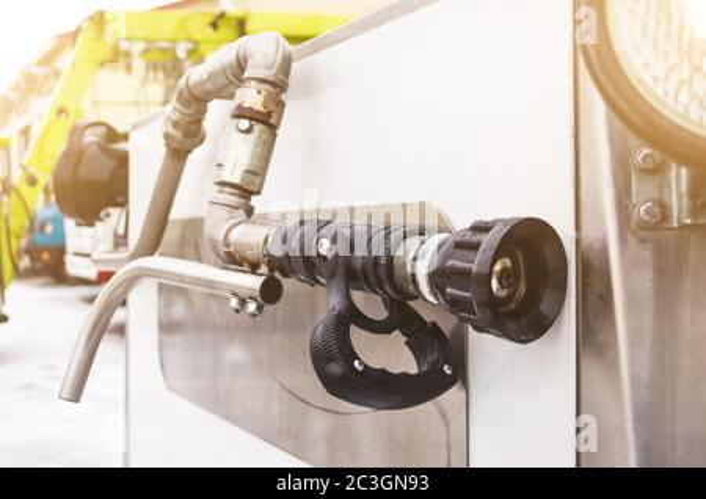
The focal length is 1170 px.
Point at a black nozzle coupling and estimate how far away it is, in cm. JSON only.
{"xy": [441, 269], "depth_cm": 85.7}
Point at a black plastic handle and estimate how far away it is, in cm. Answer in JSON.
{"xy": [366, 375], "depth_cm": 88.7}
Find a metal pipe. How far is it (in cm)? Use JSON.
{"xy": [160, 275], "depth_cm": 118.7}
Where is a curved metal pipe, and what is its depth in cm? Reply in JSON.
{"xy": [193, 115], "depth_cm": 126.1}
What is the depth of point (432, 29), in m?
0.981
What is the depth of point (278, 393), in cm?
120.6
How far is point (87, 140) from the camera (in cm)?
169.9
